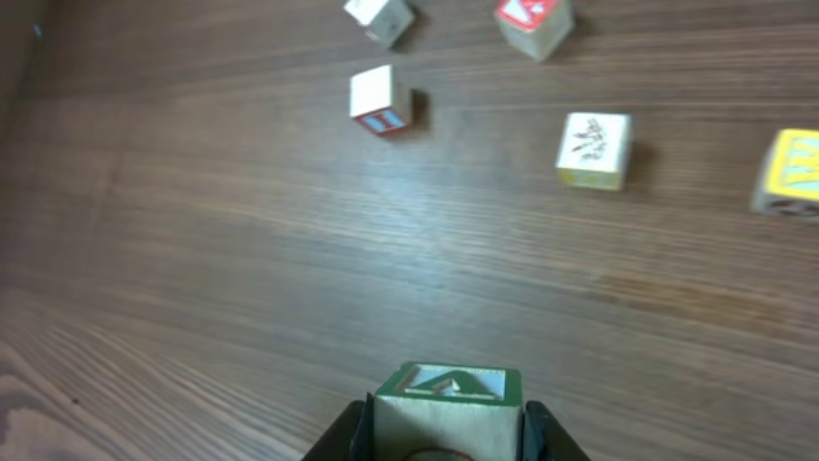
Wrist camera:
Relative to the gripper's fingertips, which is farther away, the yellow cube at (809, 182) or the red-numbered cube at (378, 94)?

The red-numbered cube

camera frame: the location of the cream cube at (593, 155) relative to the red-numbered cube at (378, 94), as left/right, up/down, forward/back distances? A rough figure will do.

Right by 12 centimetres, then down by 5 centimetres, then back by 6 centimetres

